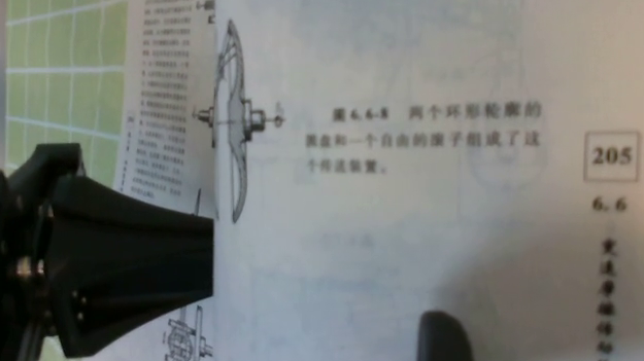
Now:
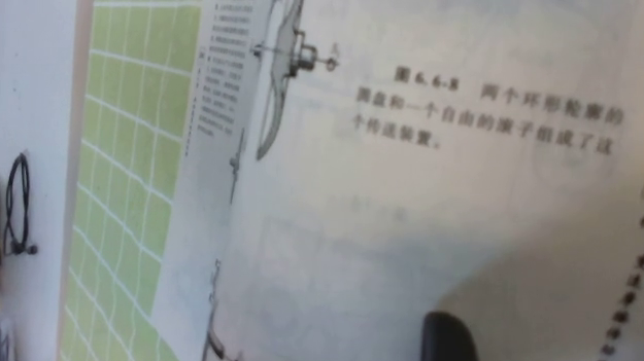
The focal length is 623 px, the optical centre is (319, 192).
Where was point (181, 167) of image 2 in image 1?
hidden
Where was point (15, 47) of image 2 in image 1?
out of view
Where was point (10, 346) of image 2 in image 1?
out of view
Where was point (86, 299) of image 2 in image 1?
out of view
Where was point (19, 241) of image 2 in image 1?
out of view
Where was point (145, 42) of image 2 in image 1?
[69, 108]
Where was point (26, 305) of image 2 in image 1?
out of view
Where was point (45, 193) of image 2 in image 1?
out of view
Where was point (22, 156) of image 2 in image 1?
out of view
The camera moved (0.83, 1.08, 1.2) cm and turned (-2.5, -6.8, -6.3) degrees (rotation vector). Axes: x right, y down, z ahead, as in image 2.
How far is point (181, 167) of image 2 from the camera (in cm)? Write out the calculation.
Match in image 1: hidden, so can't triangulate
Estimated depth ≈ 37.0 cm
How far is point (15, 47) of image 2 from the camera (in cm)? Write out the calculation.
Match in image 1: out of view, so can't triangulate
Estimated depth ≈ 81.6 cm
